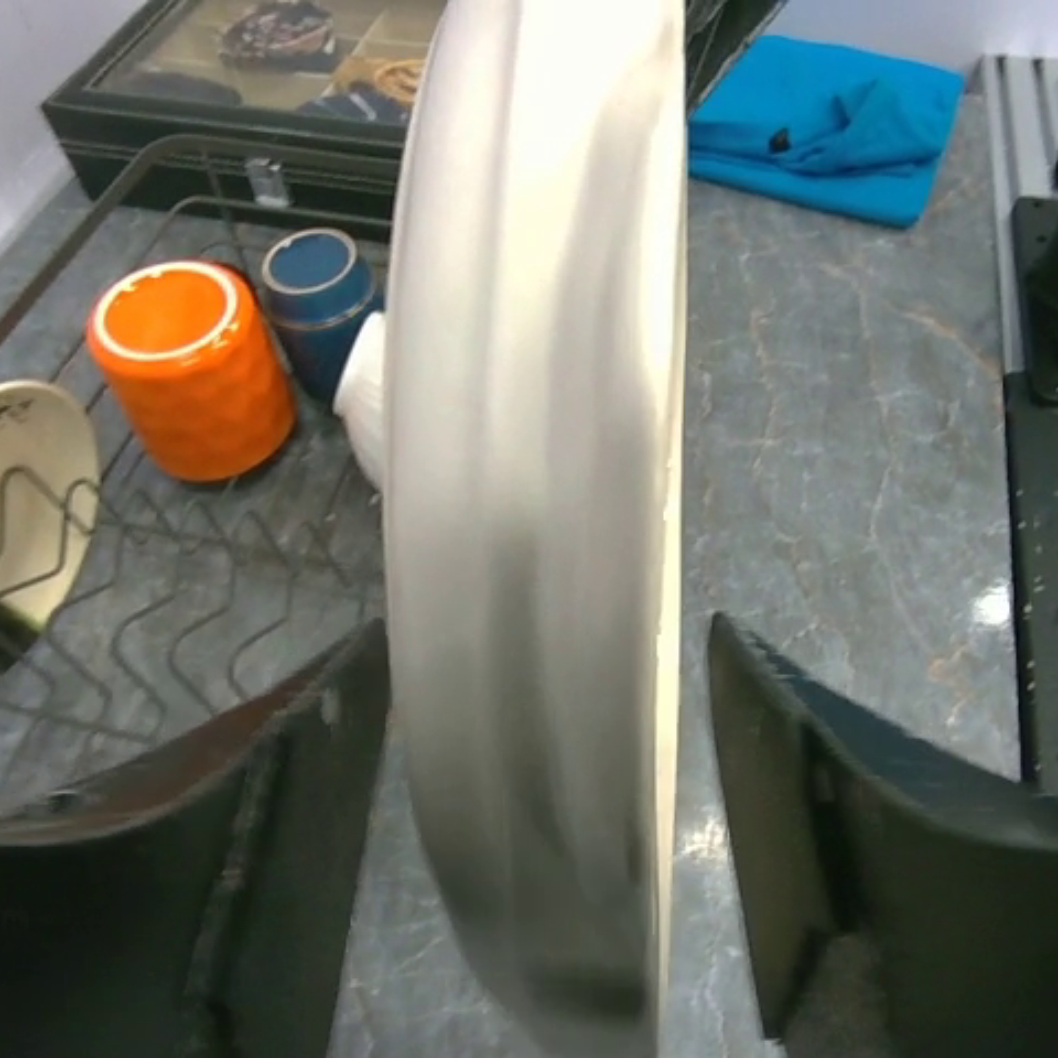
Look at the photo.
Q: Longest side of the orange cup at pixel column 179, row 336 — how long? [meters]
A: About 0.115 m.
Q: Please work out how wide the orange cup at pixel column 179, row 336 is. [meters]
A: About 0.080 m across.
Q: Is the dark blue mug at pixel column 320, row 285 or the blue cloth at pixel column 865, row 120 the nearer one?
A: Closer: the dark blue mug
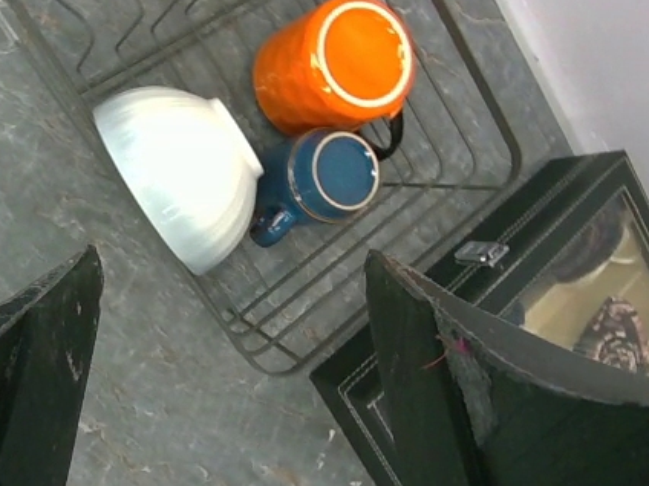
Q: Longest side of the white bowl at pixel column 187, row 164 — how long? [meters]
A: About 0.101 m.
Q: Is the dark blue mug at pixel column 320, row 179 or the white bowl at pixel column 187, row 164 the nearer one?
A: Closer: the white bowl
